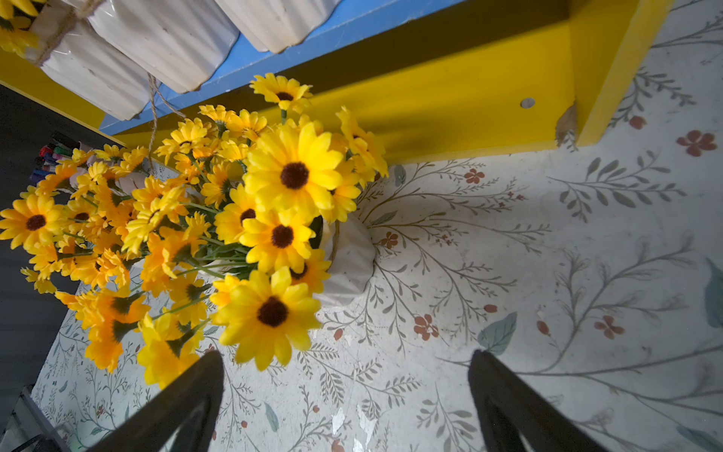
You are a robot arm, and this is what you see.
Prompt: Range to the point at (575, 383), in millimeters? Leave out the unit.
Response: 154

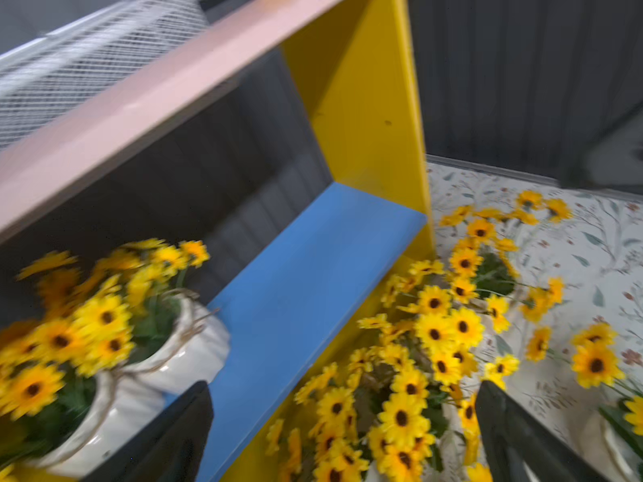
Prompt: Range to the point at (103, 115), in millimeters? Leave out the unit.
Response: 150

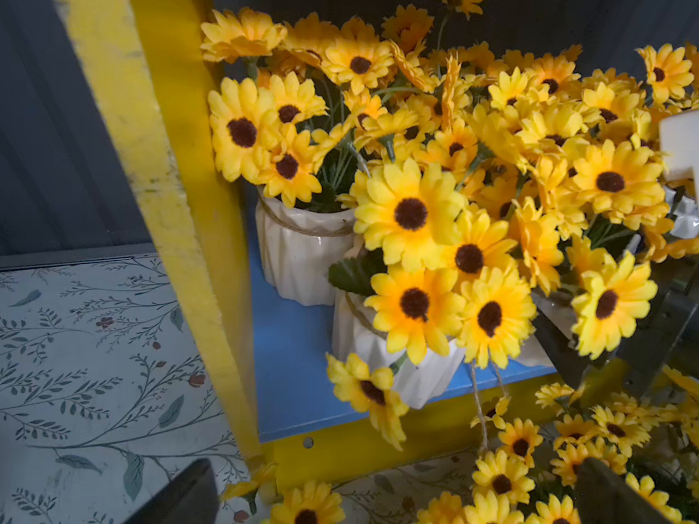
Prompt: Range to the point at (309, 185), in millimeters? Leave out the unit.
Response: 188

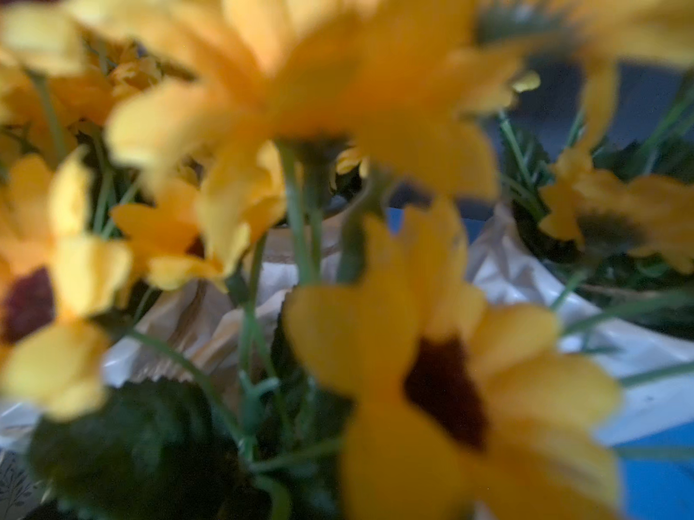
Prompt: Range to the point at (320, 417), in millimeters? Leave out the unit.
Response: 65

